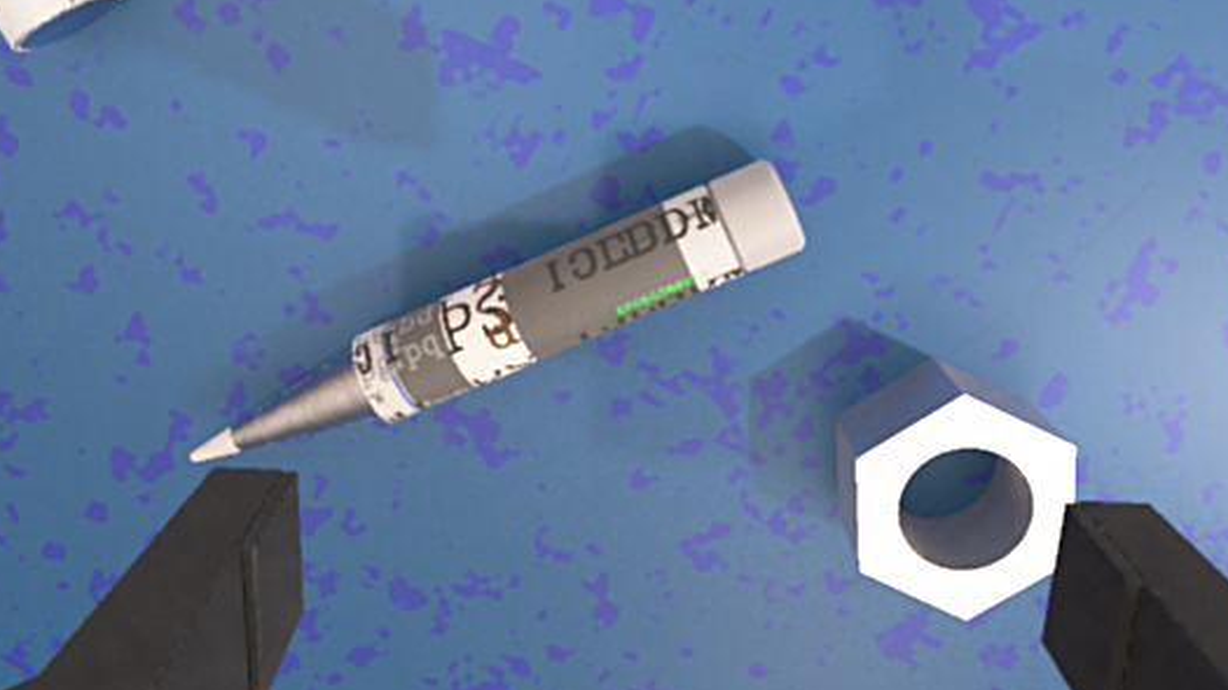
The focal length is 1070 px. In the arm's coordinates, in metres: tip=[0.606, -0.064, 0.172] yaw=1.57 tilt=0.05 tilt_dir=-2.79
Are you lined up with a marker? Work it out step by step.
Marker: pixel (536, 309)
Going straight down, the gripper lands at: (653, 310)
Offset right in the picture ≈ -0.022 m
Offset up in the picture ≈ 0.004 m
Picture right, in the arm's axes = (cos(yaw), sin(yaw)) = (cos(1.57), sin(1.57)) = (0.001, 1.000)
Picture up, in the arm's axes = (-sin(yaw), cos(yaw)) = (-1.000, 0.001)
Move = offset right × picture right + offset up × picture up = -0.022 × (0.001, 1.000) + 0.004 × (-1.000, 0.001) = (-0.004, -0.022) m
Goal = tip + move = (0.606, -0.064) + (-0.004, -0.022) = (0.602, -0.086) m
Distance to move = √((-0.004)² + (-0.022)²) = 0.022 m
Lined up (within 0.02 m)? 0.022 ≥ 0.02, so no
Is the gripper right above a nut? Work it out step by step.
Nut: pixel (974, 536)
Going straight down, the gripper lands at: (653, 310)
Offset right in the picture ≈ 0.064 m
Offset up in the picture ≈ -0.040 m
Picture right, in the arm's axes = (cos(yaw), sin(yaw)) = (cos(1.57), sin(1.57)) = (0.001, 1.000)
Picture up, in the arm's axes = (-sin(yaw), cos(yaw)) = (-1.000, 0.001)
Move = offset right × picture right + offset up × picture up = 0.064 × (0.001, 1.000) + (-0.040) × (-1.000, 0.001) = (0.040, 0.064) m
Goal = tip + move = (0.606, -0.064) + (0.040, 0.064) = (0.646, 0.000) m
Distance to move = √(0.040² + 0.064²) = 0.075 m
Lined up (within 0.02 m)? 0.075 ≥ 0.02, so no
